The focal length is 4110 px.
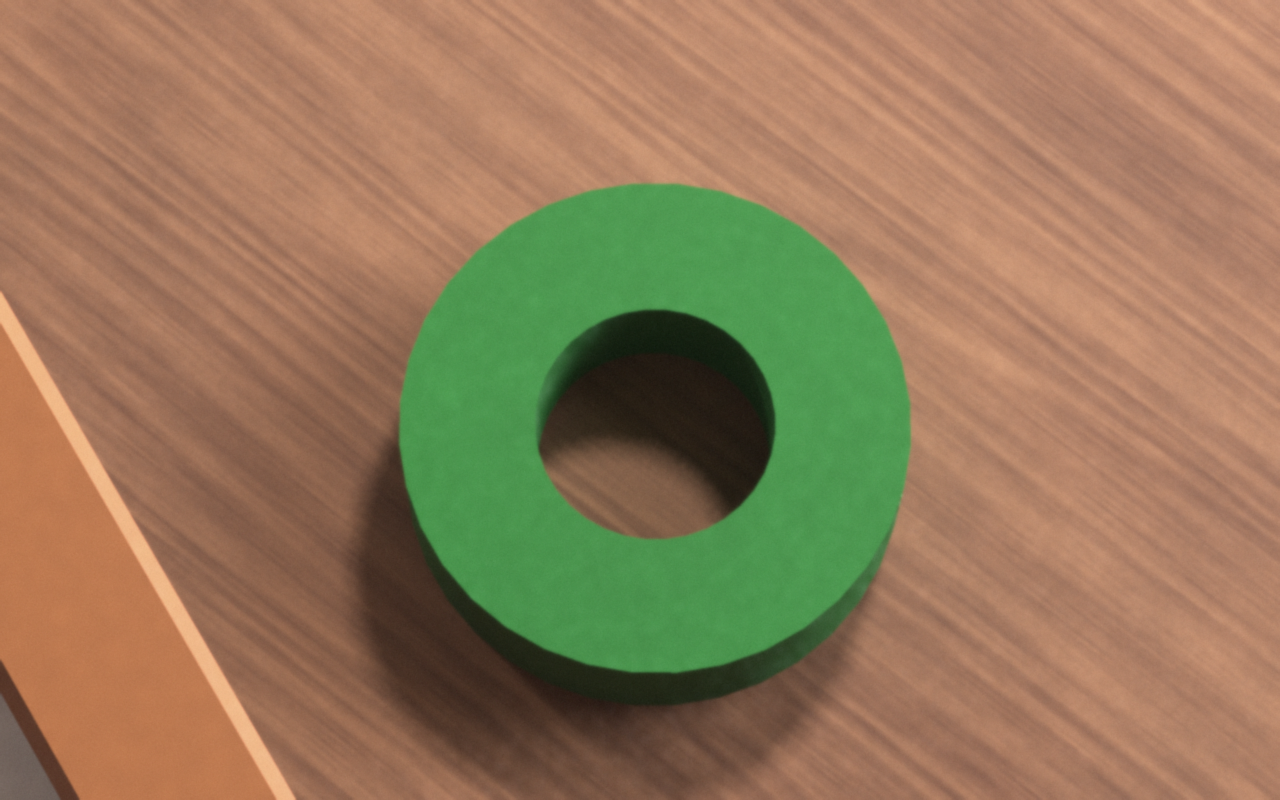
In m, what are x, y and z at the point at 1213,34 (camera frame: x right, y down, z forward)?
(0.081, -0.052, 0.583)

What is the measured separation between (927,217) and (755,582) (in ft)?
0.216

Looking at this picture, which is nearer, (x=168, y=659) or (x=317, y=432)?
(x=168, y=659)

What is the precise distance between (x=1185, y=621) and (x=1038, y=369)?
0.041 meters

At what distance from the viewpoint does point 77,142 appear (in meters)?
0.577

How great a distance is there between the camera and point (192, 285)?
571mm

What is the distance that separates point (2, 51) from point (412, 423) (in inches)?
3.44

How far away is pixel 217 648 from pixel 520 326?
0.060 metres

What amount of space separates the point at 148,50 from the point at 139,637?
13.54 inches

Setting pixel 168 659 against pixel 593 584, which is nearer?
pixel 168 659

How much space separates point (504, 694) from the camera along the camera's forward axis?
55.4cm

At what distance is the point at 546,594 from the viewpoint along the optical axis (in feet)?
1.766

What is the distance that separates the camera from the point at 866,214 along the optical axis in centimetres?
57.5

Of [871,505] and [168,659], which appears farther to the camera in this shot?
[871,505]

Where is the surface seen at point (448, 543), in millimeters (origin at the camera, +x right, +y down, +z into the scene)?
(-25, 19, 540)

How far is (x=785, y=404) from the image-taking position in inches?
21.51

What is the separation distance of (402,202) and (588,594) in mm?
70

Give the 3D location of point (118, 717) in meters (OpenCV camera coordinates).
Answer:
(-0.031, 0.019, 0.244)

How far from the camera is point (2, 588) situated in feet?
0.809

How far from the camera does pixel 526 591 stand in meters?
0.538

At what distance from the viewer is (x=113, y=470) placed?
56.3 centimetres
